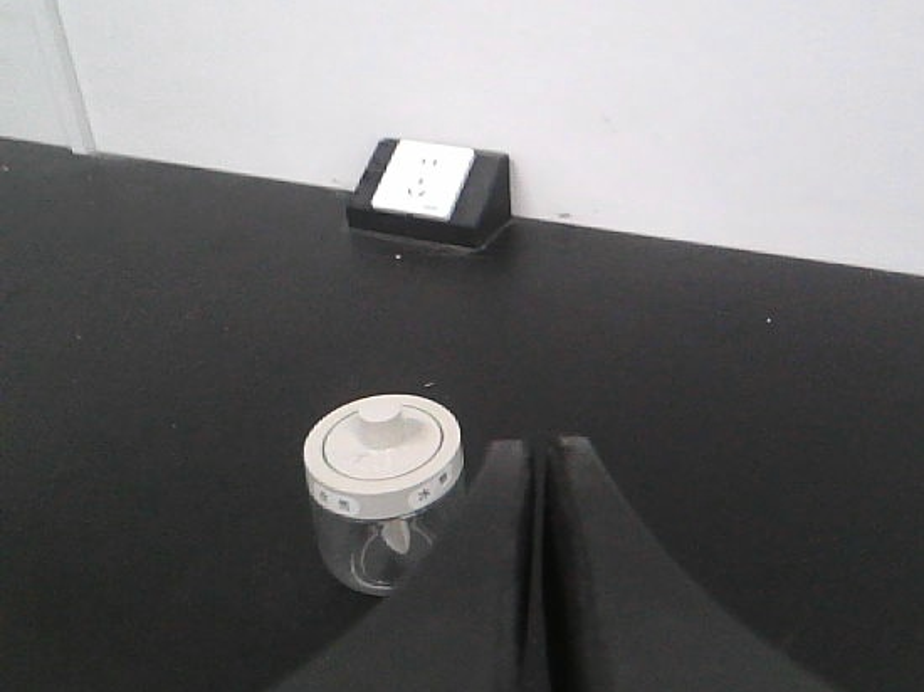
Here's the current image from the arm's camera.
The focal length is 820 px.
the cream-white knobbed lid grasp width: 77 mm.
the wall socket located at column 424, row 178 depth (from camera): 831 mm.
